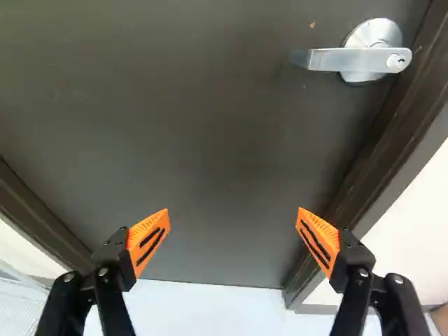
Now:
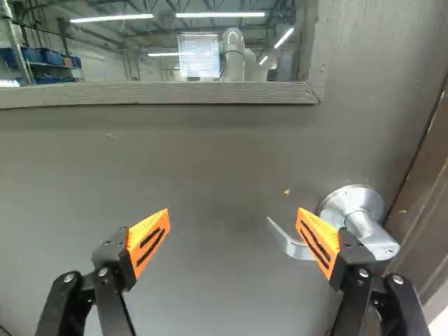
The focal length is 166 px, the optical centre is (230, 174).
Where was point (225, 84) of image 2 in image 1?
out of view
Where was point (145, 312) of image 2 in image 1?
[175, 184]
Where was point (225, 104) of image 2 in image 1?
out of view
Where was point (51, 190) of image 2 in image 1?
[88, 36]
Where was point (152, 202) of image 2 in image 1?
[180, 45]
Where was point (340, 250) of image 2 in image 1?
on the gripper
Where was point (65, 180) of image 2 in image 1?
[100, 22]
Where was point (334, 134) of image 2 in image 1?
out of view
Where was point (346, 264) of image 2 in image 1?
on the gripper
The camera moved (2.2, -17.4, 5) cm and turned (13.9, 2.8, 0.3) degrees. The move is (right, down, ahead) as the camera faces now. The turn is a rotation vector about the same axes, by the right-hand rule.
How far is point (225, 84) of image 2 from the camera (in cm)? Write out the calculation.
Same point in image 1: out of view, so can't triangulate
Estimated depth: about 17.2 cm
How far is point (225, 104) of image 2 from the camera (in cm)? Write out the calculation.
Same point in image 1: out of view, so can't triangulate
Estimated depth: about 19.2 cm
